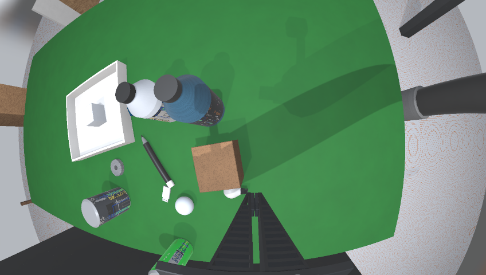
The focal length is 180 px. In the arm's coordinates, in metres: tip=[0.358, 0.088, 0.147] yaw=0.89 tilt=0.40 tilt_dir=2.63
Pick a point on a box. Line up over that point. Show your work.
Box: at (218, 166)
Where the gripper would land: (255, 159)
Offset right in the image ≈ -0.056 m
Offset up in the image ≈ -0.003 m
Image right, in the arm's axes = (cos(yaw), sin(yaw)) = (cos(0.89), sin(0.89)) = (0.629, 0.777)
Image up, in the arm's axes = (-sin(yaw), cos(yaw)) = (-0.777, 0.629)
Move = offset right × image right + offset up × image up = -0.056 × (0.629, 0.777) + (-0.003) × (-0.777, 0.629) = (-0.033, -0.045) m
Goal = tip + move = (0.358, 0.088) + (-0.033, -0.045) = (0.325, 0.043) m
Length of the move = √((-0.033)² + (-0.045)²) = 0.056 m
Lined up before the move (within 0.02 m)? 0.056 ≥ 0.02, so no
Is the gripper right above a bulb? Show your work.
Bulb: at (235, 192)
Where the gripper would land: (255, 159)
Offset right in the image ≈ -0.035 m
Offset up in the image ≈ -0.062 m
Image right, in the arm's axes = (cos(yaw), sin(yaw)) = (cos(0.89), sin(0.89)) = (0.629, 0.777)
Image up, in the arm's axes = (-sin(yaw), cos(yaw)) = (-0.777, 0.629)
Move = offset right × image right + offset up × image up = -0.035 × (0.629, 0.777) + (-0.062) × (-0.777, 0.629) = (0.026, -0.066) m
Goal = tip + move = (0.358, 0.088) + (0.026, -0.066) = (0.384, 0.022) m
Length of the move = √(0.026² + (-0.066)²) = 0.071 m
Lined up (within 0.02 m)? 0.071 ≥ 0.02, so no
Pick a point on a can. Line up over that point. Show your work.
Can: at (175, 254)
Where the gripper would land: (255, 159)
Offset right in the image ≈ -0.150 m
Offset up in the image ≈ -0.204 m
Image right, in the arm's axes = (cos(yaw), sin(yaw)) = (cos(0.89), sin(0.89)) = (0.629, 0.777)
Image up, in the arm's axes = (-sin(yaw), cos(yaw)) = (-0.777, 0.629)
Move = offset right × image right + offset up × image up = -0.150 × (0.629, 0.777) + (-0.204) × (-0.777, 0.629) = (0.064, -0.245) m
Goal = tip + move = (0.358, 0.088) + (0.064, -0.245) = (0.422, -0.157) m
Length of the move = √(0.064² + (-0.245)²) = 0.253 m
Lined up before the move (within 0.02 m)? 0.253 ≥ 0.02, so no
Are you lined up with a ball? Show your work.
Ball: at (184, 205)
Where the gripper would land: (255, 159)
Offset right in the image ≈ -0.134 m
Offset up in the image ≈ -0.097 m
Image right, in the arm's axes = (cos(yaw), sin(yaw)) = (cos(0.89), sin(0.89)) = (0.629, 0.777)
Image up, in the arm's axes = (-sin(yaw), cos(yaw)) = (-0.777, 0.629)
Move = offset right × image right + offset up × image up = -0.134 × (0.629, 0.777) + (-0.097) × (-0.777, 0.629) = (-0.009, -0.165) m
Goal = tip + move = (0.358, 0.088) + (-0.009, -0.165) = (0.349, -0.077) m
Length of the move = √((-0.009)² + (-0.165)²) = 0.165 m
Lined up (within 0.02 m)? 0.165 ≥ 0.02, so no
